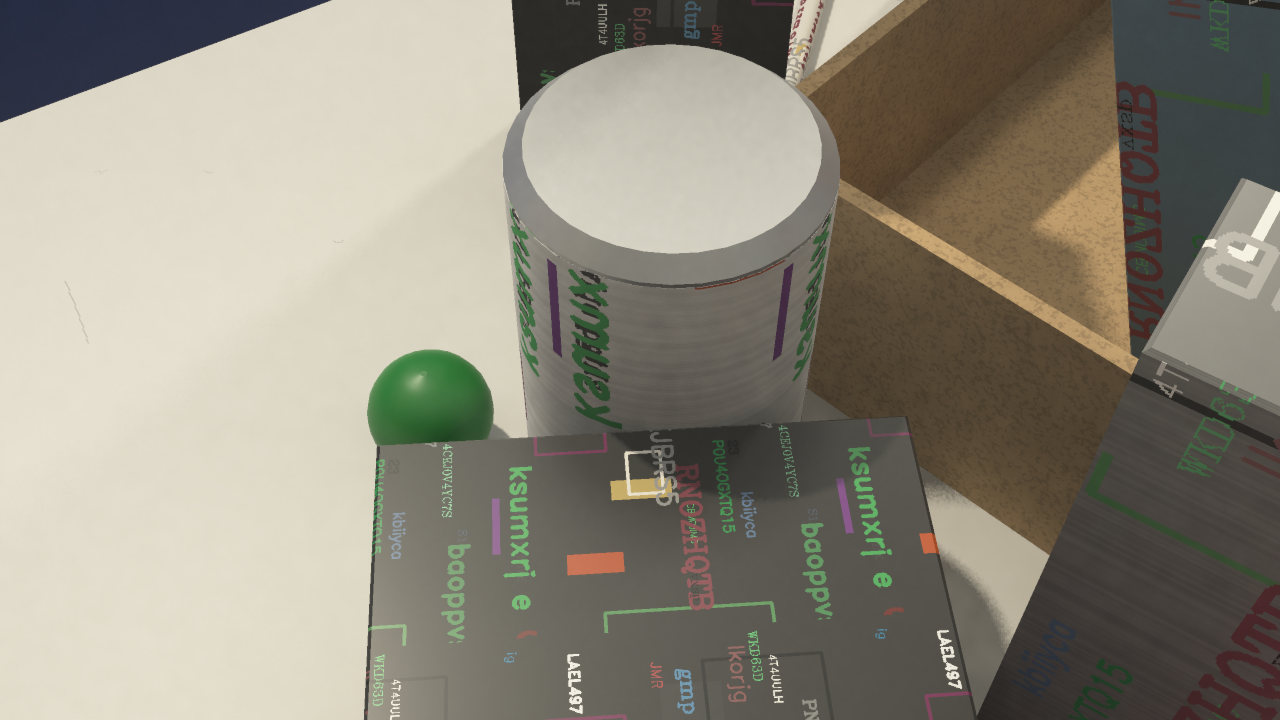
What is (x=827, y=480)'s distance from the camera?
0.942 ft

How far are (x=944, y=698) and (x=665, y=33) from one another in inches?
6.94

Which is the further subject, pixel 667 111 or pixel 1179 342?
pixel 667 111

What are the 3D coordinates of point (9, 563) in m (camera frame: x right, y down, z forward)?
(-0.158, 0.051, 0.359)

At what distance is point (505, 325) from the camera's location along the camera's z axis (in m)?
0.407

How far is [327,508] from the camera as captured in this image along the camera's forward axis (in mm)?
369

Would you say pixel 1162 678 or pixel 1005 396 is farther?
pixel 1005 396

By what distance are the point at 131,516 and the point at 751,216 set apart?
194mm

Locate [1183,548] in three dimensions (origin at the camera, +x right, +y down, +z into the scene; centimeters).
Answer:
(8.1, 2.8, 21.5)

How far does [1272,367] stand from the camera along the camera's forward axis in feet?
0.624

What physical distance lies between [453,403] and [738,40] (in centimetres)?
11.4

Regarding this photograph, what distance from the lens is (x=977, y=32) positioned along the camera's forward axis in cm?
41.9

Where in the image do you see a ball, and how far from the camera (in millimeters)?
(429,400), 353 millimeters

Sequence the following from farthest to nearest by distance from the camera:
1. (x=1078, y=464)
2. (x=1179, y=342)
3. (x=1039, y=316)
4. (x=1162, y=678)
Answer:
(x=1078, y=464), (x=1039, y=316), (x=1162, y=678), (x=1179, y=342)

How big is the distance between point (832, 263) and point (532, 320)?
92mm

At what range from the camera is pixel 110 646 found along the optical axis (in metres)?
0.345

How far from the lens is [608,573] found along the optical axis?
0.899 feet

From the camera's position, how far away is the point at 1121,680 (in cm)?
24.7
